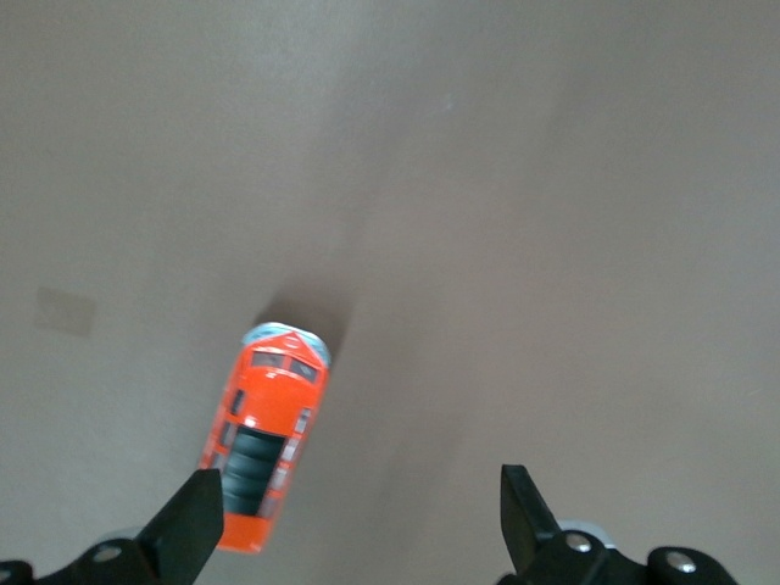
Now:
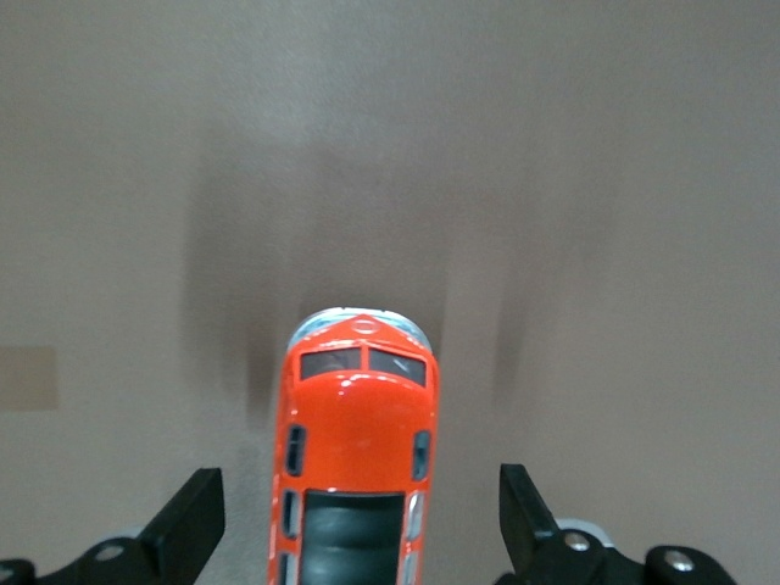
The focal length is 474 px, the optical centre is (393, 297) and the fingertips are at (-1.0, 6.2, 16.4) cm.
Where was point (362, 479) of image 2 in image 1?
[267, 425]
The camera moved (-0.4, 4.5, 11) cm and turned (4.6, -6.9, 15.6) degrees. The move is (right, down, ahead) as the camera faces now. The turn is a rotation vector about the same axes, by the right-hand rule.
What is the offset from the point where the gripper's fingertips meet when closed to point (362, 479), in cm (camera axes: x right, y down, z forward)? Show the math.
Same point in image 1: (267, 425)
Lens distortion: small
With the camera's turn undone = (267, 425) rotated by (-4.6, 6.9, -15.6) degrees = (367, 485)
Shift in y = 485 - 479 = 6 px, too small to triangulate
Depth ~ 12.4 cm
Right of the camera = (x - centre x) * depth / focal length = (362 - 393) * 12.4 / 474 = -0.8 cm
Down from the camera = (y - centre y) * depth / focal length = (479 - 297) * 12.4 / 474 = 4.8 cm
Offset = (right, down, depth) - fingertips = (-0.8, 4.8, 12.4) - (-1.0, 6.2, 16.4) = (0.2, -1.4, -4.0) cm
Would the fingertips close on that exact spot? maybe
